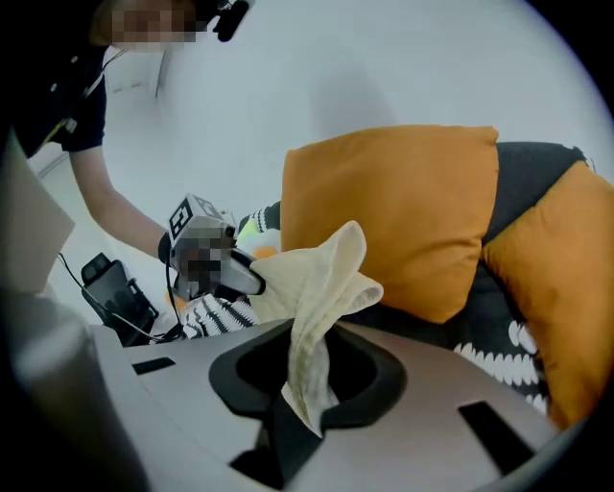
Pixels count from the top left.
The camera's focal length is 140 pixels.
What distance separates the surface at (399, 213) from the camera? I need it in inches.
approximately 8.2 in
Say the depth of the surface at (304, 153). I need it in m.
approximately 0.345 m
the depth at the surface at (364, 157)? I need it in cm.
approximately 24.0 cm
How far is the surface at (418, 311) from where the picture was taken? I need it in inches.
approximately 8.5 in
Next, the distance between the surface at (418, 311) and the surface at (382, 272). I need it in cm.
approximately 10.7 cm
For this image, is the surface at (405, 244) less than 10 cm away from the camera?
no
